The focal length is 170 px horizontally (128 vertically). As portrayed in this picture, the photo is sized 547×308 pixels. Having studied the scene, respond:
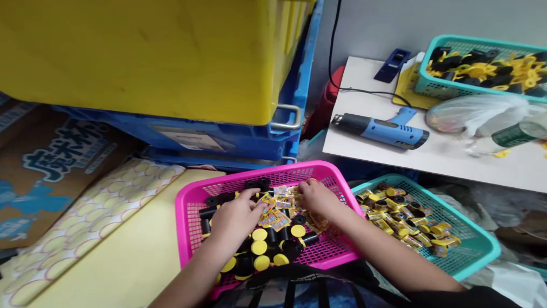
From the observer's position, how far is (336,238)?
35.6 cm

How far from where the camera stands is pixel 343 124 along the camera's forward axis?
0.48m

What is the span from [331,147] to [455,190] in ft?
1.73

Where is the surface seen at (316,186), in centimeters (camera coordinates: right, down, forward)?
(10.0, 9.8, 37.4)

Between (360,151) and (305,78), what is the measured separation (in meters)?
0.30

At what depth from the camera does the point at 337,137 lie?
48.5 cm

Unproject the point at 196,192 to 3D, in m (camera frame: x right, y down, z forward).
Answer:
(-0.163, 0.110, 0.360)

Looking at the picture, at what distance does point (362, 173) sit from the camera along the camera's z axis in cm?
62.3

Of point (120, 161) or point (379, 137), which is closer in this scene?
point (379, 137)

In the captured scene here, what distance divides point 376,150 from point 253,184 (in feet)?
1.18

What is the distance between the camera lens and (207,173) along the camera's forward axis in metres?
0.48

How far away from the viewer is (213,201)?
38.6cm

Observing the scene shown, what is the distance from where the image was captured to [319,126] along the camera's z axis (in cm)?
78.8

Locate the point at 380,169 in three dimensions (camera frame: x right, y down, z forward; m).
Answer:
(0.372, 0.072, 0.563)

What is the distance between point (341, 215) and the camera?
11.60 inches

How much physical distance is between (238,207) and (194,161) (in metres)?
0.29

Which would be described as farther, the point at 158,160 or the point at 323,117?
the point at 323,117

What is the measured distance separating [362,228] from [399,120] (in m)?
0.45

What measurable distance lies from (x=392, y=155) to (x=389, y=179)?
0.573 feet

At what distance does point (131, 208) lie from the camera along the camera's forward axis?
38.5cm
